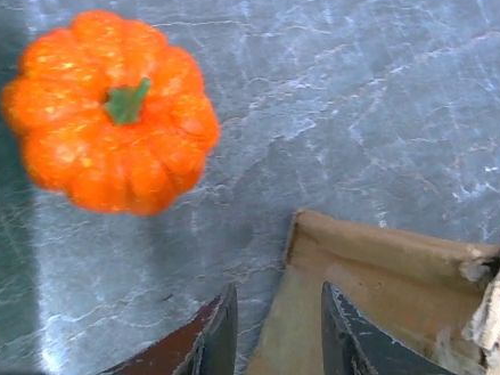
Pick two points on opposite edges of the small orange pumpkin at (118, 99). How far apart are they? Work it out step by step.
Real size: about 7.2 cm
Edges: (68, 197), (155, 28)
Size in pixels = sqrt((155 - 68)^2 + (197 - 28)^2) = 190 px
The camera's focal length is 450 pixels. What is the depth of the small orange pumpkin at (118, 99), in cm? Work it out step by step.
Depth = focal length * real size / size in pixels = 450 * 7.2 / 190 = 17.1 cm
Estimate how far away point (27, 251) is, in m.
0.20
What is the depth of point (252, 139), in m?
0.23
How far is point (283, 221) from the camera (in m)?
0.24
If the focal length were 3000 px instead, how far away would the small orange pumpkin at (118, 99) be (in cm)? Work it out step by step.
Depth = focal length * real size / size in pixels = 3000 * 7.2 / 190 = 113.7 cm
